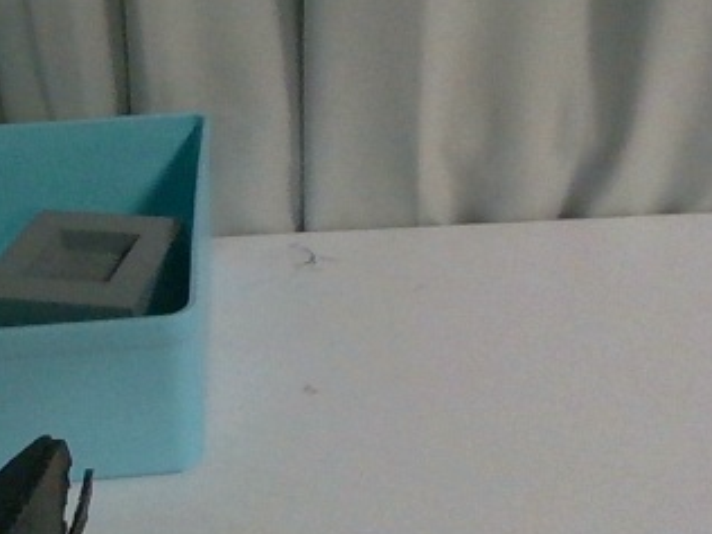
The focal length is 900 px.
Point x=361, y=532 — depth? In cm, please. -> I'd estimate 42.6cm.
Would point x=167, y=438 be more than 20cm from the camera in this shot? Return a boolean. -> True
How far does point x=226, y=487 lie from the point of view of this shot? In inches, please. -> Estimated at 17.7in.
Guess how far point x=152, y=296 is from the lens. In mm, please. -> 465mm, roughly.
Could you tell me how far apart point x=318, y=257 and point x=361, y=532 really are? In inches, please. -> That's roughly 9.5in.
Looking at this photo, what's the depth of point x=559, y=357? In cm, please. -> It's 53.4cm away.
